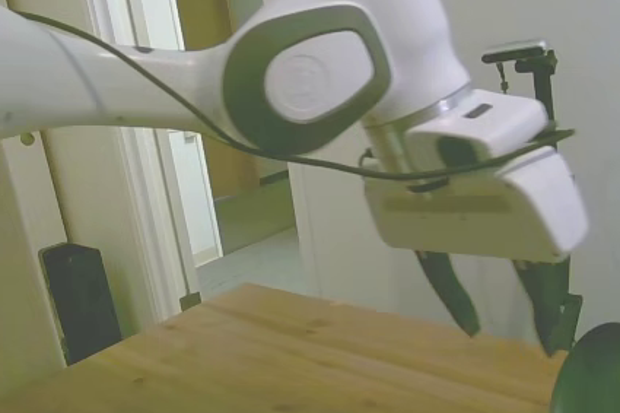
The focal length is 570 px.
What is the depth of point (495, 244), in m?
0.421
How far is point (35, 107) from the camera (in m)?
0.378
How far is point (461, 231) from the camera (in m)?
0.443
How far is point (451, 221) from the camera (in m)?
0.447
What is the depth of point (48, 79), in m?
0.387
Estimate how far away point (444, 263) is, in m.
0.507
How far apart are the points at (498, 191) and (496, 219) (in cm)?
2.2
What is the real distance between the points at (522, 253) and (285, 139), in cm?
19.1
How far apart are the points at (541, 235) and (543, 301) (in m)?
0.075
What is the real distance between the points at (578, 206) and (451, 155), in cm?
9.1
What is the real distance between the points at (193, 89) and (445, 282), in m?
0.270
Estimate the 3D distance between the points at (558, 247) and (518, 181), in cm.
5.3
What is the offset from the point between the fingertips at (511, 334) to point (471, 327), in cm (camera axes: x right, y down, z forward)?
-2.6, 0.0, 3.1
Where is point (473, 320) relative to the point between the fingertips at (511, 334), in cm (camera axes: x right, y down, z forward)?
-2.5, -0.7, 3.2
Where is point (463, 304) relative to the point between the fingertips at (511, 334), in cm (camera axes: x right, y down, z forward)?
-3.6, -2.3, 2.5
